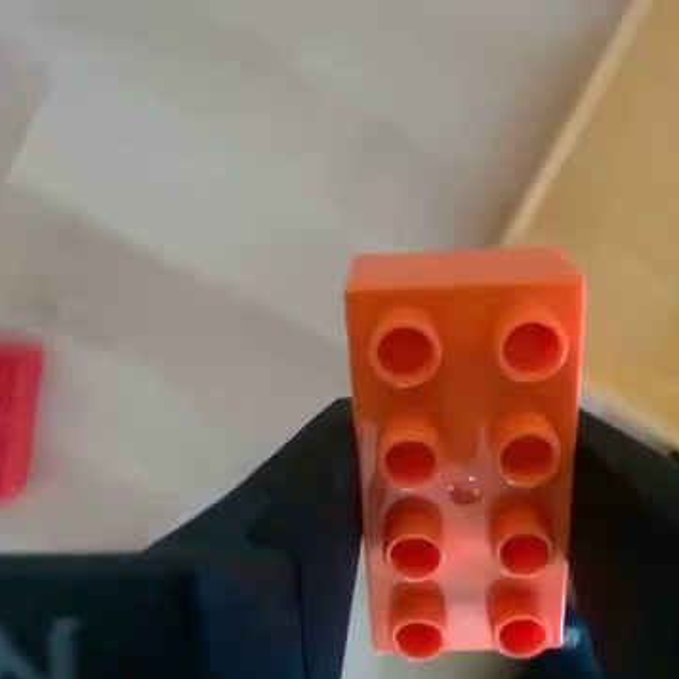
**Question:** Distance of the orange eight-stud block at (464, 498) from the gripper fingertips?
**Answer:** Something like 2.0 centimeters.

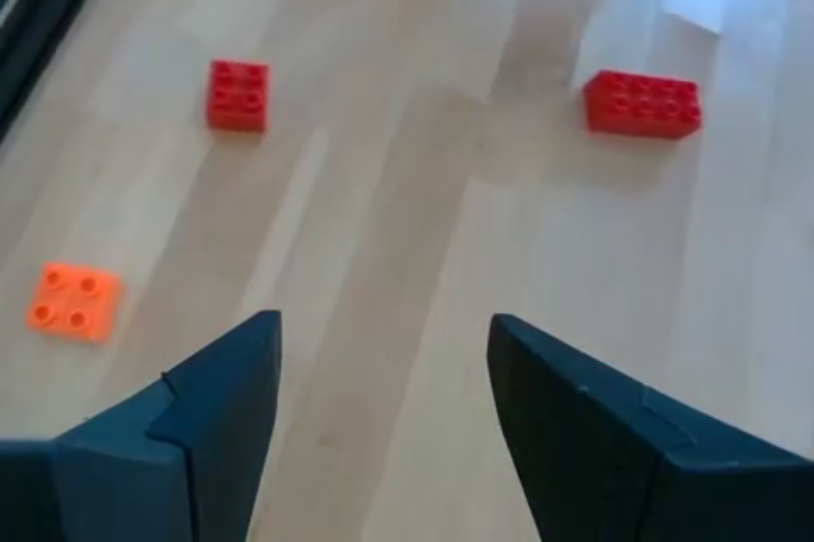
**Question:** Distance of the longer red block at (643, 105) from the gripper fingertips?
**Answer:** Something like 30.2 centimeters.

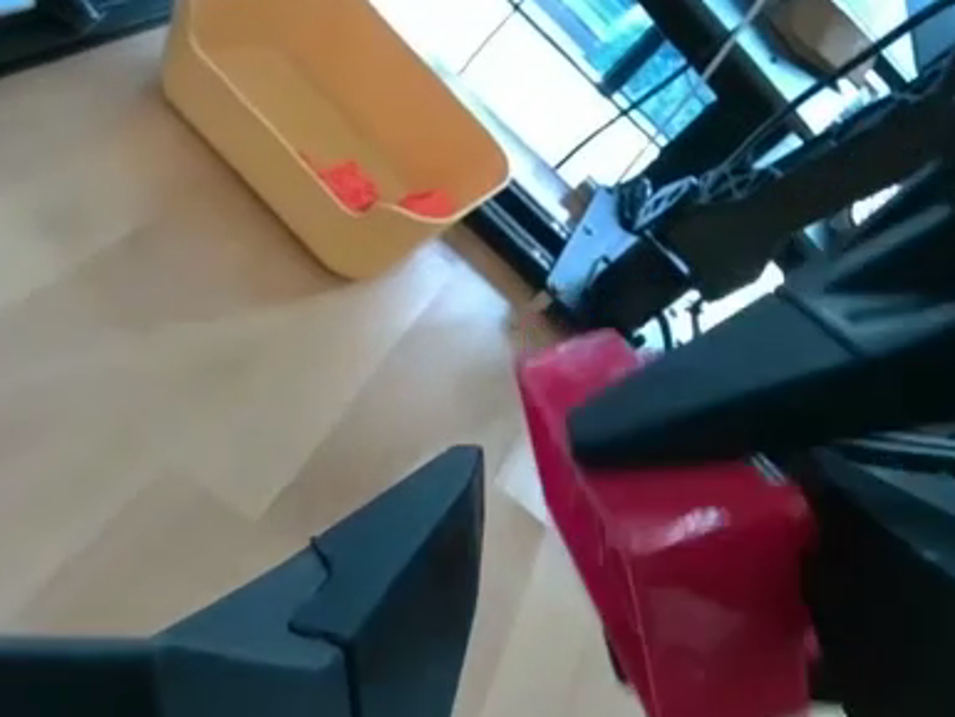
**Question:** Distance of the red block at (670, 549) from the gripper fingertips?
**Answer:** Something like 2.0 centimeters.

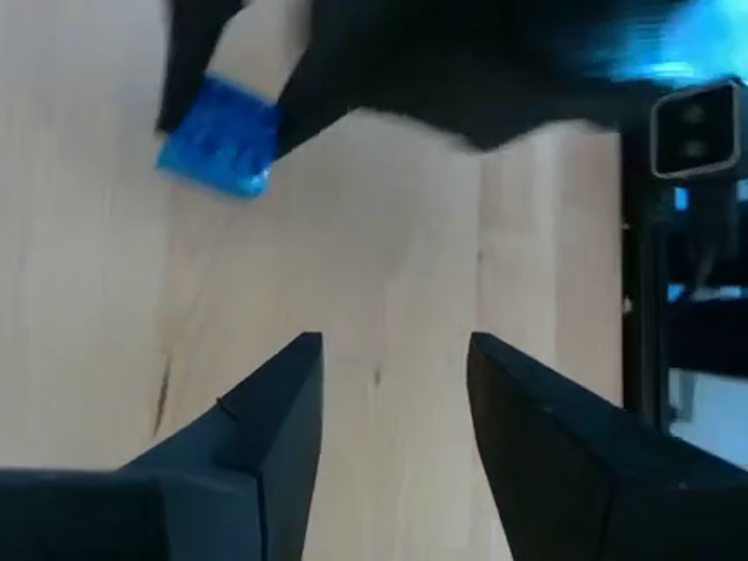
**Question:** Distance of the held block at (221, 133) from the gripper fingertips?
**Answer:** Something like 10.7 centimeters.

